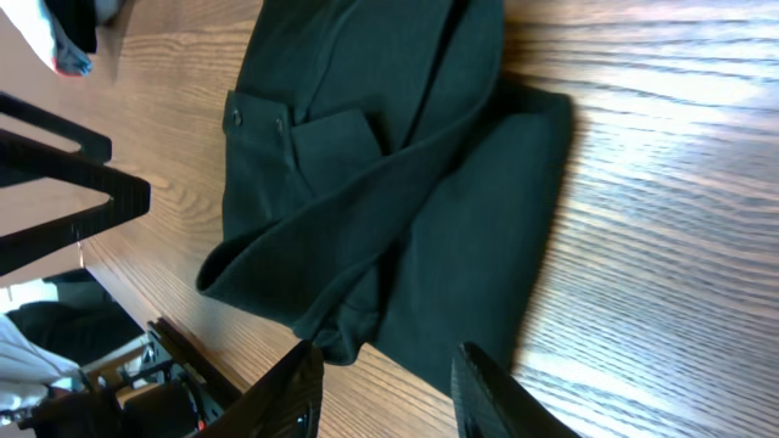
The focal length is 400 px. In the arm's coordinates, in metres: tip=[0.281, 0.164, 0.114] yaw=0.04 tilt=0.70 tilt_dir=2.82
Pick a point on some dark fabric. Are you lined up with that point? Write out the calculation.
Dark fabric: at (334, 251)
Where the gripper would land if lowered straight down: (527, 265)
Error right in the picture ≈ -0.074 m
Error up in the picture ≈ 0.002 m
Picture right, in the arm's axes = (cos(yaw), sin(yaw)) = (cos(0.04), sin(0.04)) = (0.999, 0.040)
Picture up, in the arm's axes = (-sin(yaw), cos(yaw)) = (-0.040, 0.999)
Move = error right × picture right + error up × picture up = -0.074 × (0.999, 0.040) + 0.002 × (-0.040, 0.999) = (-0.074, -0.001) m
New position = tip + move = (0.281, 0.164) + (-0.074, -0.001) = (0.207, 0.163) m
Distance to move = √((-0.074)² + (-0.001)²) = 0.074 m
Lined up (within 0.02 m)? 0.074 ≥ 0.02, so no
